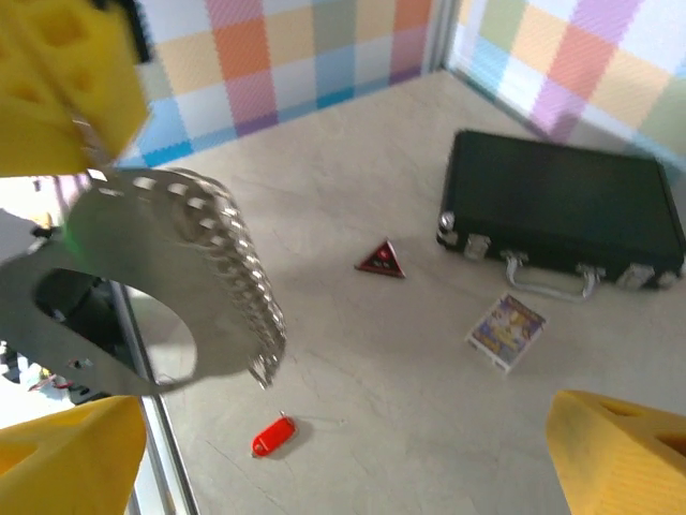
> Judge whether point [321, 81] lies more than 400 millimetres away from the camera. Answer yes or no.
Yes
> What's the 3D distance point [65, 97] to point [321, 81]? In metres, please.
That's roughly 0.790 metres.
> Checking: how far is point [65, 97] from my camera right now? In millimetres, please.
That's 97 millimetres.
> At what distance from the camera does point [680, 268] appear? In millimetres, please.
The depth is 494 millimetres.
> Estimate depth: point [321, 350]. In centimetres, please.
50.2 centimetres, roughly.
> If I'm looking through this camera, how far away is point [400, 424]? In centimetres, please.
It's about 44.9 centimetres away.
